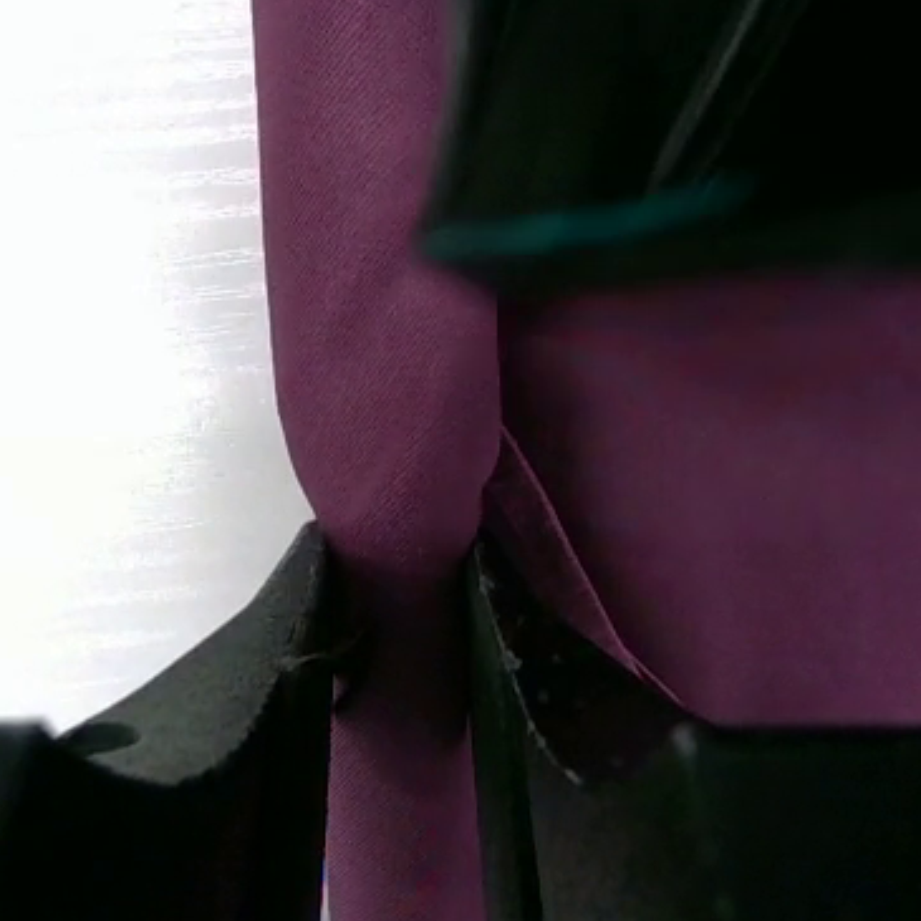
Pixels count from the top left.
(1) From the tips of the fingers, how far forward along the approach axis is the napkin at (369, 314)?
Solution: Around 1.3 cm
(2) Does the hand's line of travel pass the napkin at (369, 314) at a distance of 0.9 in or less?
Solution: No
